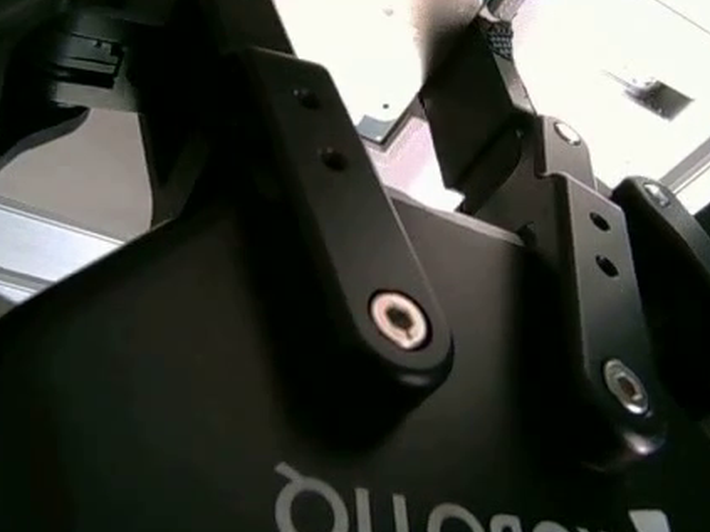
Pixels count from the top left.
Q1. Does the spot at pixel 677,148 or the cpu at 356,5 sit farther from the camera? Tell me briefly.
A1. the spot at pixel 677,148

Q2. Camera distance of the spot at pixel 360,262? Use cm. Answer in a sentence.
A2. The depth is 7.5 centimeters.

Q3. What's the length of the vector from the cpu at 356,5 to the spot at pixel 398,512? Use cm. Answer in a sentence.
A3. My estimate is 10.7 centimeters.

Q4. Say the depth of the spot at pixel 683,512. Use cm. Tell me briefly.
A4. Looks like 8.5 centimeters.

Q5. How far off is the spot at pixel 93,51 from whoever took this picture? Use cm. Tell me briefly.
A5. Roughly 10.7 centimeters from the viewpoint.

